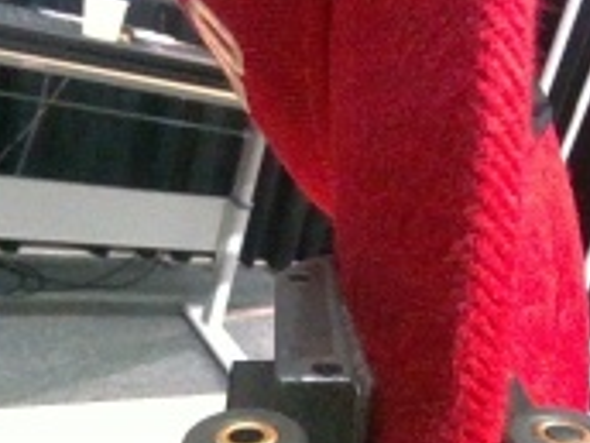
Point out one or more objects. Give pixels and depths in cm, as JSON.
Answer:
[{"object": "red cap", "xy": [423, 228], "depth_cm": 7.6}]

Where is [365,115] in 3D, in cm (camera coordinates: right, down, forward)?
(0.7, -1.1, 8.0)

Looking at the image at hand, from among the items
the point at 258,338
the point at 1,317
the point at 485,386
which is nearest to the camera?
the point at 485,386

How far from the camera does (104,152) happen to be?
1.957 m

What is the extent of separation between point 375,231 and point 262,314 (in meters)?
2.142

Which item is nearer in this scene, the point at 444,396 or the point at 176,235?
the point at 444,396

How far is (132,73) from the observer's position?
1.118 m

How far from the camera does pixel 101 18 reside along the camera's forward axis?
129.9 centimetres

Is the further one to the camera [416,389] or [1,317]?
[1,317]

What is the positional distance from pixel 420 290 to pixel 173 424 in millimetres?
509

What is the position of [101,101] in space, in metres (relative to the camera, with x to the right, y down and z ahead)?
(-0.485, -0.295, 1.897)

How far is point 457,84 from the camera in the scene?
71 millimetres

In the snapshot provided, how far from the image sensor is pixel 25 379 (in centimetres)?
158.2

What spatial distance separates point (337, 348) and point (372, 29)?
0.113 ft

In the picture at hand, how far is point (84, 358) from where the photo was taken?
172.7 cm

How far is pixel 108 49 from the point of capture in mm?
1089

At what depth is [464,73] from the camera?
7.1 cm

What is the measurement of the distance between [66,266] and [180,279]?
1.133ft
